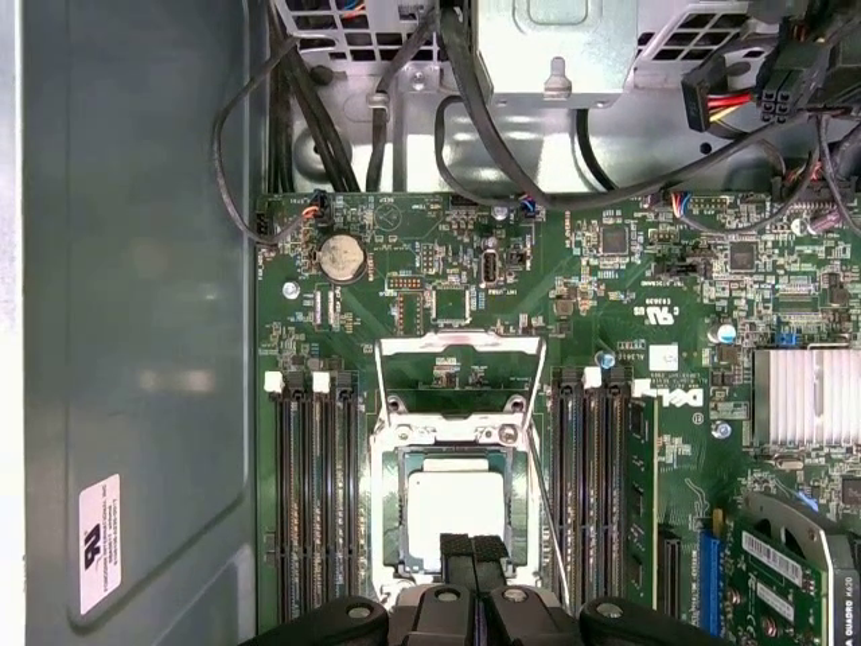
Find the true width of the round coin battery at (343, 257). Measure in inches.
0.9 inches
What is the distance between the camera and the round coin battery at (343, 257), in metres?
0.236 metres
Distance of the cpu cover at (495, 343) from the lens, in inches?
9.4 inches
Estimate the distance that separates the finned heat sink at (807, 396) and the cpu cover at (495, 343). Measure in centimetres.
13.8 centimetres
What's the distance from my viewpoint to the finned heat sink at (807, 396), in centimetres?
22.9 centimetres
